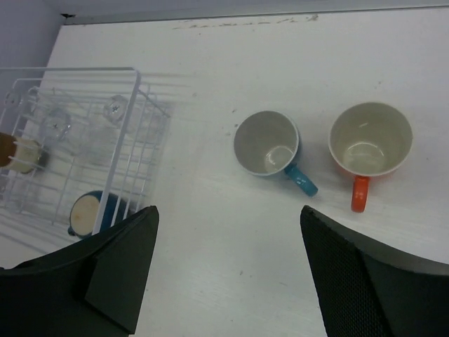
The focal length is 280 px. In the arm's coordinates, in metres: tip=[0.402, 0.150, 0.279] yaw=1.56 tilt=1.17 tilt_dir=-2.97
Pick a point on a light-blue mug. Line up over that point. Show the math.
Light-blue mug: at (267, 138)
Going straight down, the gripper lands at: (301, 230)
Offset right in the image ≈ -0.032 m
Offset up in the image ≈ 0.122 m
Image right, in the arm's axes = (cos(yaw), sin(yaw)) = (cos(1.56), sin(1.56)) = (0.011, 1.000)
Image up, in the arm's axes = (-sin(yaw), cos(yaw)) = (-1.000, 0.011)
Move = offset right · image right + offset up · image up = -0.032 · (0.011, 1.000) + 0.122 · (-1.000, 0.011) = (-0.122, -0.031) m
Goal = tip + move = (0.402, 0.150) + (-0.122, -0.031) = (0.280, 0.119) m
Length of the move = √((-0.122)² + (-0.031)²) = 0.126 m
Lined up before the move (within 0.02 m)? 0.126 ≥ 0.02, so no
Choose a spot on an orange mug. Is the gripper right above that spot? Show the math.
Orange mug: at (372, 135)
Going straight down, the gripper lands at: (301, 230)
Offset right in the image ≈ 0.099 m
Offset up in the image ≈ 0.113 m
Image right, in the arm's axes = (cos(yaw), sin(yaw)) = (cos(1.56), sin(1.56)) = (0.011, 1.000)
Image up, in the arm's axes = (-sin(yaw), cos(yaw)) = (-1.000, 0.011)
Move = offset right · image right + offset up · image up = 0.099 · (0.011, 1.000) + 0.113 · (-1.000, 0.011) = (-0.112, 0.100) m
Goal = tip + move = (0.402, 0.150) + (-0.112, 0.100) = (0.290, 0.250) m
Length of the move = √((-0.112)² + 0.100²) = 0.150 m
Lined up (within 0.02 m)? 0.150 ≥ 0.02, so no
